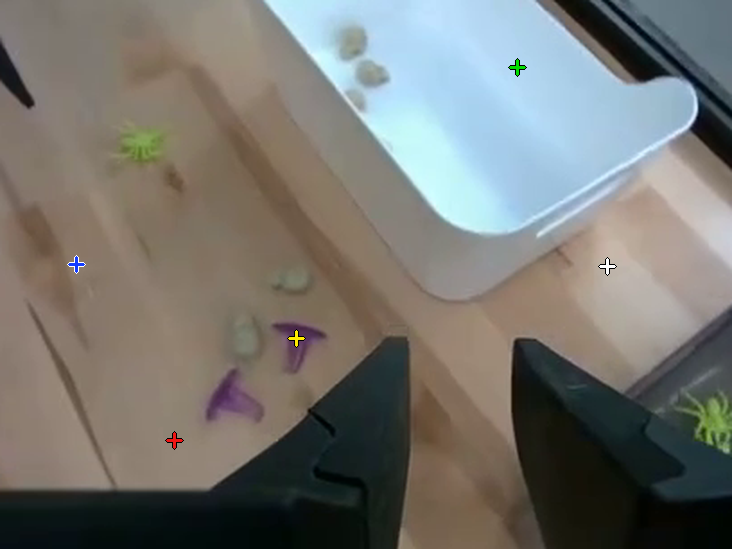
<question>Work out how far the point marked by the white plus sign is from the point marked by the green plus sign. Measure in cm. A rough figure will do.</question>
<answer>12</answer>
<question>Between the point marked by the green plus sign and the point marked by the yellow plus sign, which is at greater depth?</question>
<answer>point marked by the green plus sign</answer>
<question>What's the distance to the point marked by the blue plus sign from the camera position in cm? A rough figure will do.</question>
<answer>29</answer>
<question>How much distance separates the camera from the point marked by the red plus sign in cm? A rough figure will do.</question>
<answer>25</answer>
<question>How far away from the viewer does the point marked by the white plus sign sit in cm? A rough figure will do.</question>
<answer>29</answer>
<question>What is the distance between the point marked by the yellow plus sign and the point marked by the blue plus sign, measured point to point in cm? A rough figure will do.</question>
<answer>11</answer>
